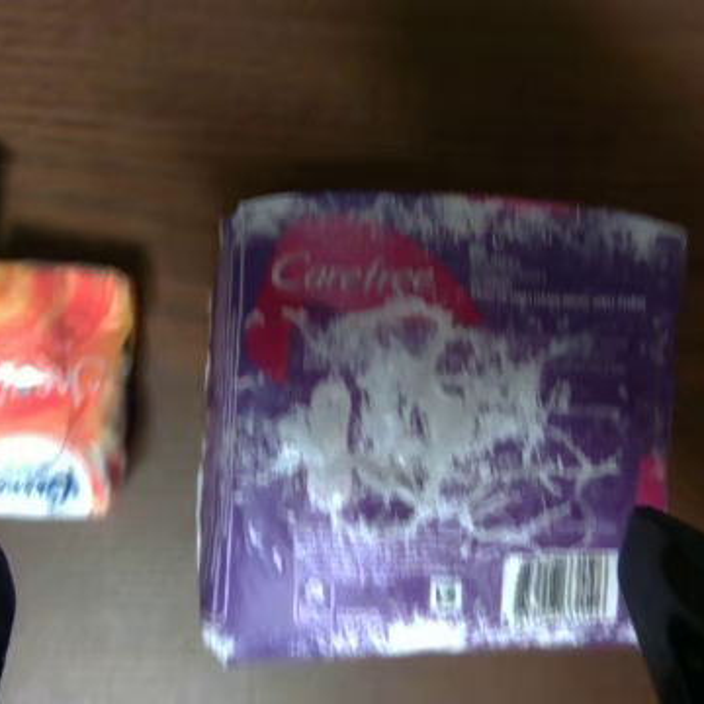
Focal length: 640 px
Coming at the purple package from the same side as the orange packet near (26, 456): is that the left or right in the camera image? Left
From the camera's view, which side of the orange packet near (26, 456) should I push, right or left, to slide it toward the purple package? Left
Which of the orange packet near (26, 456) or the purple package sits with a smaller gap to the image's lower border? The orange packet
